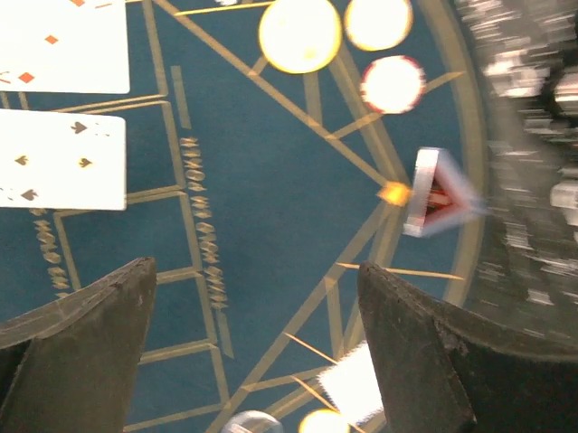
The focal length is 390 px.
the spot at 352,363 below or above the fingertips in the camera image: Below.
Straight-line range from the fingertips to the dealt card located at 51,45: 199mm.
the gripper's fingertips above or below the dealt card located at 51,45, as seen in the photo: Below.
